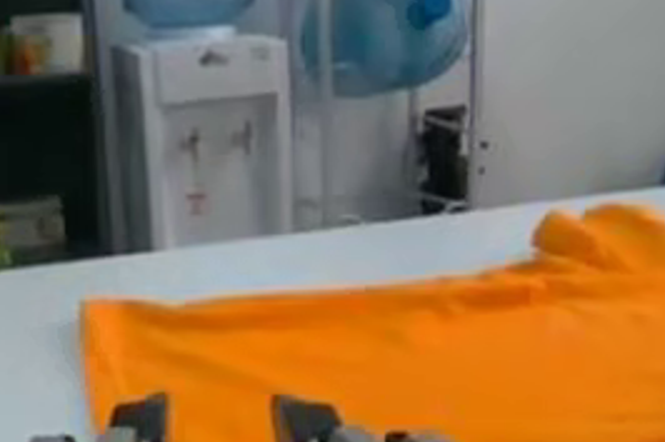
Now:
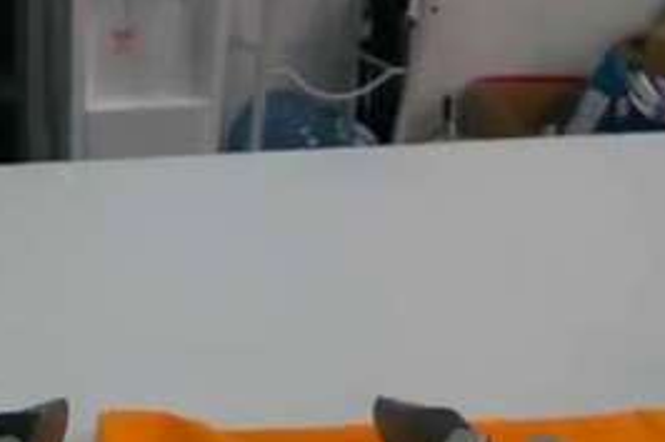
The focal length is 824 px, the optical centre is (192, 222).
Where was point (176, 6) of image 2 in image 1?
[241, 165]
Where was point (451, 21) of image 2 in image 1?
[504, 156]
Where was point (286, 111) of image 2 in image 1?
hidden
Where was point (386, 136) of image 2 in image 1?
hidden
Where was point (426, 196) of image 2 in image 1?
[458, 247]
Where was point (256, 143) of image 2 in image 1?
hidden
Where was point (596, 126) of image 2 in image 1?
out of view
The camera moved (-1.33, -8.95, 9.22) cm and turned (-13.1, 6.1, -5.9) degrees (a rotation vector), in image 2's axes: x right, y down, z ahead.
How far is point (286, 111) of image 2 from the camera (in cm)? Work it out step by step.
Same point in image 1: hidden, so can't triangulate
Depth by eye: about 183.3 cm
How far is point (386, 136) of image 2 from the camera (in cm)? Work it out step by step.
Same point in image 1: hidden, so can't triangulate
Depth by eye: about 188.6 cm
